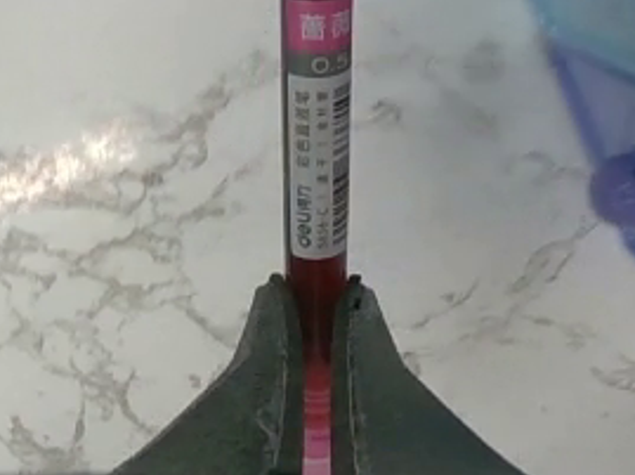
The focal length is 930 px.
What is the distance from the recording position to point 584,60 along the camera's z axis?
22.5cm

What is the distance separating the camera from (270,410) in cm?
9.5

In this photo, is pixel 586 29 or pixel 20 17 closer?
pixel 586 29

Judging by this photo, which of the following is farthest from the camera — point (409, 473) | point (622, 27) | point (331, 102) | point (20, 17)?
point (20, 17)

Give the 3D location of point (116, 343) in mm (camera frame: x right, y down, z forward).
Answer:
(-59, 31, 278)

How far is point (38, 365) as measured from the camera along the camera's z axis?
278 mm

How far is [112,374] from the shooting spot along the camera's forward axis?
28.1cm

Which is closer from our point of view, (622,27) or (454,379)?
(622,27)

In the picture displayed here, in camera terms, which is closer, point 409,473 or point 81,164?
point 409,473

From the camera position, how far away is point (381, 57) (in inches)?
10.04

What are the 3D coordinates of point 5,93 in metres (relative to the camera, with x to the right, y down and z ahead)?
(-0.084, -0.039, 0.250)

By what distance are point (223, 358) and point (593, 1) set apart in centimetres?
15.1

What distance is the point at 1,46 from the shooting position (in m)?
0.25

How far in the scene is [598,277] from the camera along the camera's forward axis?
0.931ft

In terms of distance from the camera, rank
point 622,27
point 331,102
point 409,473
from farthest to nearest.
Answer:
1. point 622,27
2. point 331,102
3. point 409,473

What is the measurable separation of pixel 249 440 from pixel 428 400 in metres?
0.02

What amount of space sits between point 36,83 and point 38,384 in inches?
3.57

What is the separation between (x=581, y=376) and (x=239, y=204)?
12.3 centimetres

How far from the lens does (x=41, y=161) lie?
0.26 metres

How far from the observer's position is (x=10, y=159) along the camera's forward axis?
25.6 cm

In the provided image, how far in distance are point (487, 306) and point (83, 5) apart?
14.6 centimetres

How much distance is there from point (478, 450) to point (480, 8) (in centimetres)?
18.9

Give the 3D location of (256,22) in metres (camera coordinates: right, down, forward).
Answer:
(-0.017, -0.059, 0.249)
